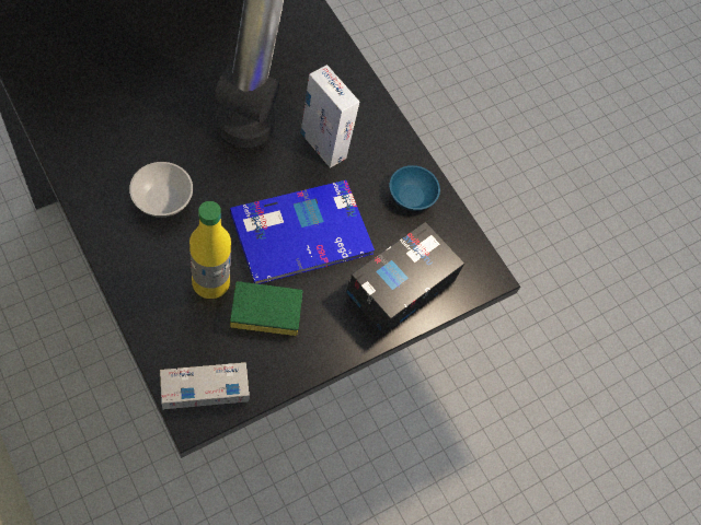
In the comparison between the bowl @ <414, 188> and the box @ <204, 385>, the closer to the camera is the box.
The bottle @ <210, 253> appears at a camera distance of 4.2 feet.
Taking depth into account, the box @ <204, 385> and the bowl @ <414, 188> are 1.7 feet apart.
The range offset of the surface at <456, 501> beyond the surface at <308, 133> is 1.5 feet.
